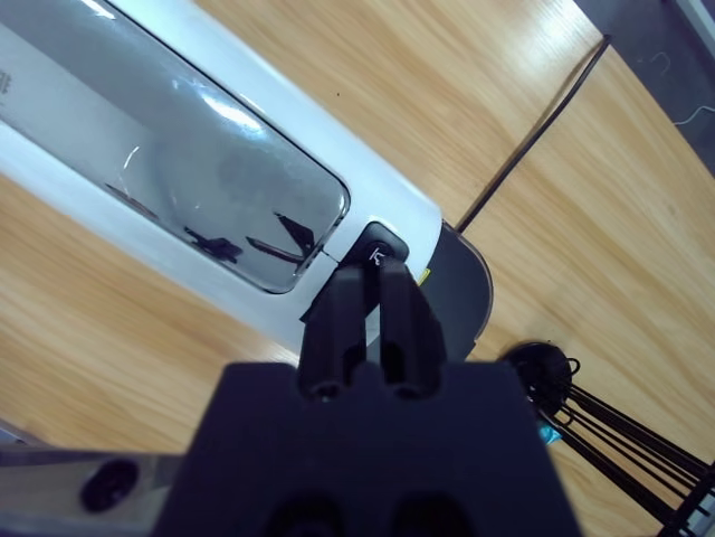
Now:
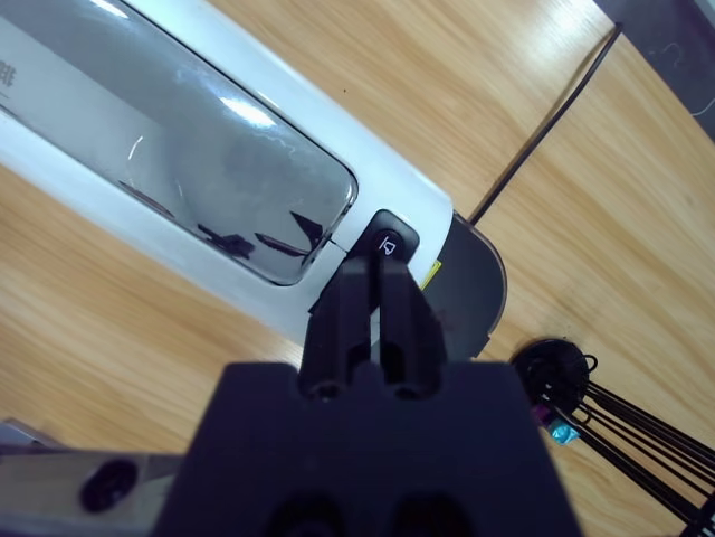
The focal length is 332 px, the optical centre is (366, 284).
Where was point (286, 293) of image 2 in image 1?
[277, 301]
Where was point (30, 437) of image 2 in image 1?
[14, 437]
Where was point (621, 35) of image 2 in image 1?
[609, 47]
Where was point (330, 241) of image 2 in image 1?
[322, 251]
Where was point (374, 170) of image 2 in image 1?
[366, 182]
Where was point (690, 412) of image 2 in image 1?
[670, 414]
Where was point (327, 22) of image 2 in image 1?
[322, 26]
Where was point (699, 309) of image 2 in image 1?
[679, 315]
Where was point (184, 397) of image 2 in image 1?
[172, 398]
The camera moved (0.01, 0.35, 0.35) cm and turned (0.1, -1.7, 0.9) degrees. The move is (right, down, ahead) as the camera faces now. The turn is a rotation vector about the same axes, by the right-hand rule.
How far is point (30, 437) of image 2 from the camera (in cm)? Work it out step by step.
Same point in image 1: (14, 437)
Lens distortion: too large to triangulate
Depth by eye ≈ 30.9 cm
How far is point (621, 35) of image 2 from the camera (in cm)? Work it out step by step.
Same point in image 1: (609, 47)
Lens distortion: too large to triangulate
Depth by eye ≈ 34.7 cm
